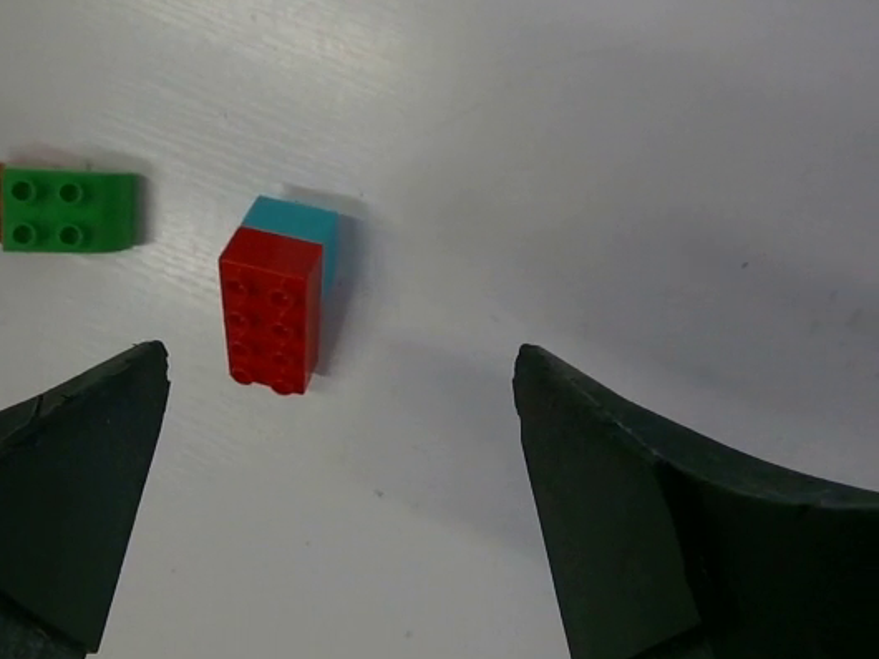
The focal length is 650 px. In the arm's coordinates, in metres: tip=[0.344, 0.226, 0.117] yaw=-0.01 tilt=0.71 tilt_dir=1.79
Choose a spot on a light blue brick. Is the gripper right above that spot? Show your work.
Light blue brick: at (291, 219)
Where the gripper would land: (403, 276)
Error right in the image ~ -0.036 m
Error up in the image ~ 0.023 m
Image right, in the arm's axes = (cos(yaw), sin(yaw)) = (cos(-0.01), sin(-0.01)) = (1.000, -0.010)
Image up, in the arm's axes = (-sin(yaw), cos(yaw)) = (0.010, 1.000)
Move = error right * image right + error up * image up = -0.036 * (1.000, -0.010) + 0.023 * (0.010, 1.000) = (-0.036, 0.023) m
New position = tip + move = (0.344, 0.226) + (-0.036, 0.023) = (0.308, 0.249) m
Distance to move = sqrt((-0.036)**2 + 0.023**2) = 0.043 m
Lined up (within 0.02 m)? 0.043 >= 0.02, so no
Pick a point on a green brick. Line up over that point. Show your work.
Green brick: at (55, 211)
Where the gripper would land: (403, 276)
Error right in the image ~ -0.124 m
Error up in the image ~ 0.026 m
Image right, in the arm's axes = (cos(yaw), sin(yaw)) = (cos(-0.01), sin(-0.01)) = (1.000, -0.010)
Image up, in the arm's axes = (-sin(yaw), cos(yaw)) = (0.010, 1.000)
Move = error right * image right + error up * image up = -0.124 * (1.000, -0.010) + 0.026 * (0.010, 1.000) = (-0.124, 0.027) m
New position = tip + move = (0.344, 0.226) + (-0.124, 0.027) = (0.220, 0.253) m
Distance to move = sqrt((-0.124)**2 + 0.027**2) = 0.127 m
Lined up to begin with (within 0.02 m)? 0.127 >= 0.02, so no
